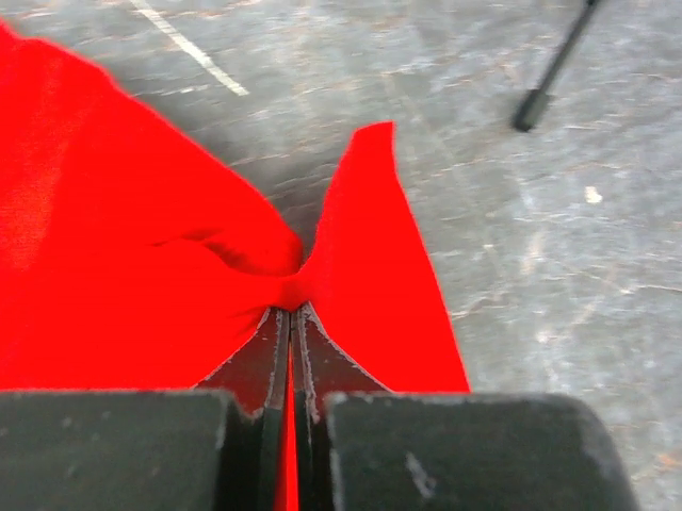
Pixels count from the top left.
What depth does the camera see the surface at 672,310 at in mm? approximately 284 mm
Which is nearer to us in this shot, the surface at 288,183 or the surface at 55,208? the surface at 55,208
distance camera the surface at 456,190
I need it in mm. approximately 252 mm
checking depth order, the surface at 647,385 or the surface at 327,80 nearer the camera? the surface at 327,80
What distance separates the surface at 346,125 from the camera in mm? approximately 238 mm
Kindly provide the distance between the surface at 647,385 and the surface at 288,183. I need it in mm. approximately 233 mm
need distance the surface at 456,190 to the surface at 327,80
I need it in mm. approximately 89 mm
